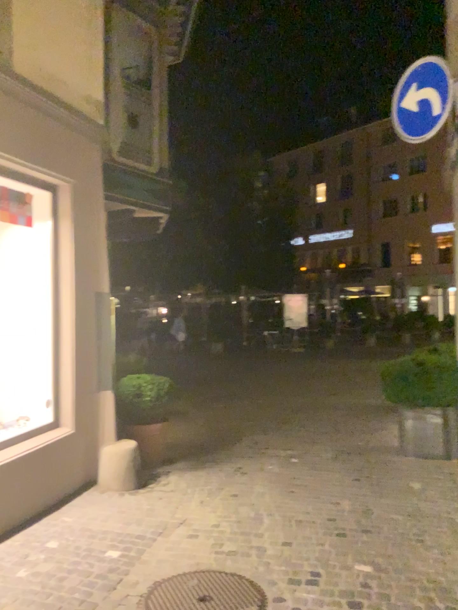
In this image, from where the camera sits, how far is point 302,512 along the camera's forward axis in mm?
4121

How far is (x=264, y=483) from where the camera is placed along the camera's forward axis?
4789 mm

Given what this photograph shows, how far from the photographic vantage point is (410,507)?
413cm

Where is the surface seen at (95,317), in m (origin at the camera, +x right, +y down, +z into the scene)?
(-1.30, 0.18, 4.93)

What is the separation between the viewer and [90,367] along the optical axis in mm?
4863

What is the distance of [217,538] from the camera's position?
3.69m

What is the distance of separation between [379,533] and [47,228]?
380 cm

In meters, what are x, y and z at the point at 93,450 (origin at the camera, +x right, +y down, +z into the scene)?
(-1.31, 1.47, 4.87)

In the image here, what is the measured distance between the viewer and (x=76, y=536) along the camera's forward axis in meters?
3.71

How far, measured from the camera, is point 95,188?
4.80 m

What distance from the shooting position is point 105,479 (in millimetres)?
4672

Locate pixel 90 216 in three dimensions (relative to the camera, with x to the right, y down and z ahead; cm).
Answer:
(-130, -77, 477)

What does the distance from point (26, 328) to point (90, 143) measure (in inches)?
72.7

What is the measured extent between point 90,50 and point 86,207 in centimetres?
148

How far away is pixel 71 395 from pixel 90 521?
3.82 ft

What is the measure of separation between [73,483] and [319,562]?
236cm

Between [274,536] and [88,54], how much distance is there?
14.6 feet

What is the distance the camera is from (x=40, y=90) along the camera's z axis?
4.02 meters
